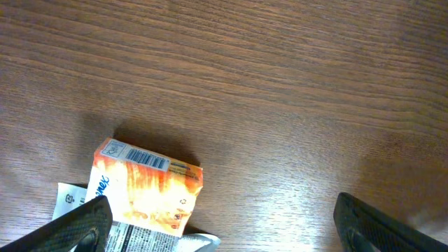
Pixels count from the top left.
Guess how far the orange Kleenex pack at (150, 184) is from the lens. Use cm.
15.4
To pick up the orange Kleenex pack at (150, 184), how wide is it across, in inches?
2.9
